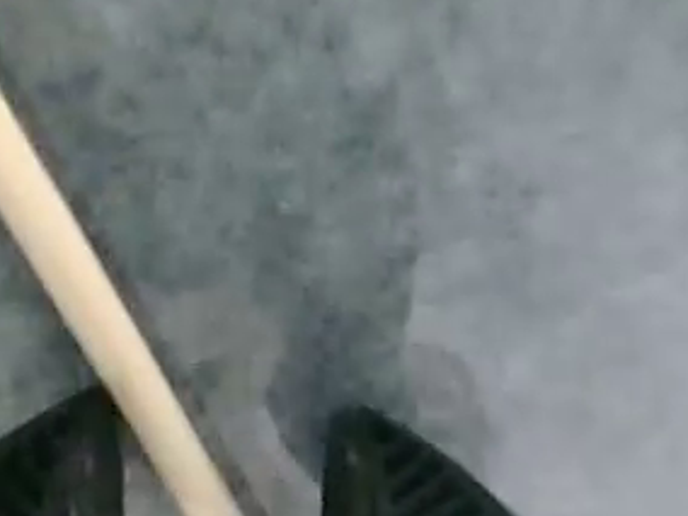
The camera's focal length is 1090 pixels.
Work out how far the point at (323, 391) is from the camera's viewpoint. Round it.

5 inches.

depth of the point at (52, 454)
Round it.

4 inches.

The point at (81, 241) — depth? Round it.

4 inches.

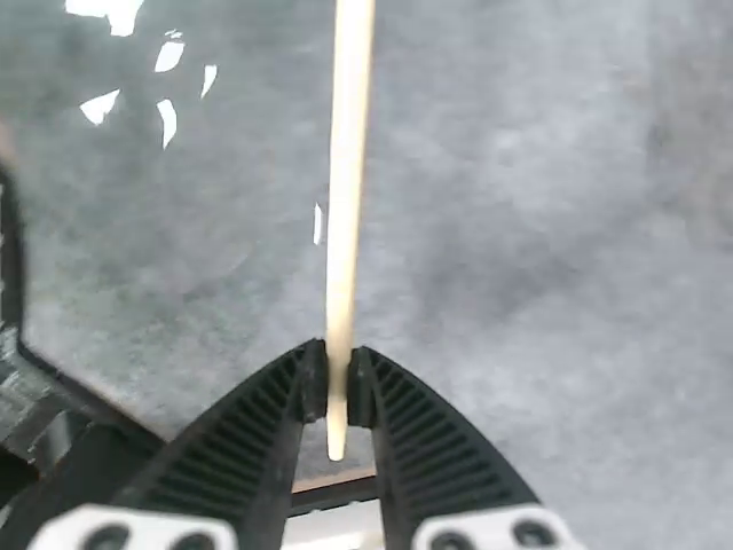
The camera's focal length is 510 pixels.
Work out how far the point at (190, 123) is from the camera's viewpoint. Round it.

6 inches.

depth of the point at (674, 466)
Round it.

8 inches.

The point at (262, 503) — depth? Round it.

3 inches.

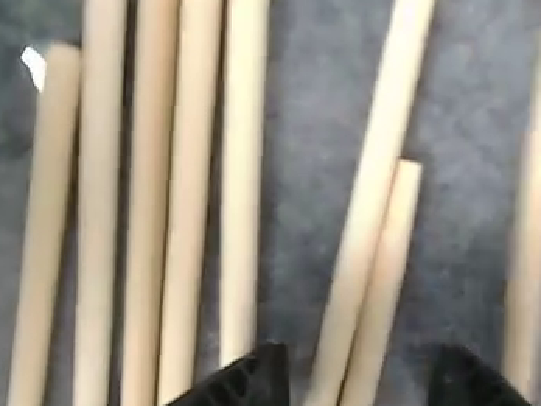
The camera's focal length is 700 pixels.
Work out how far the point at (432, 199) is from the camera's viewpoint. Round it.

5 inches.

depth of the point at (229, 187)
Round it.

4 inches.

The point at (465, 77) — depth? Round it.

4 inches.

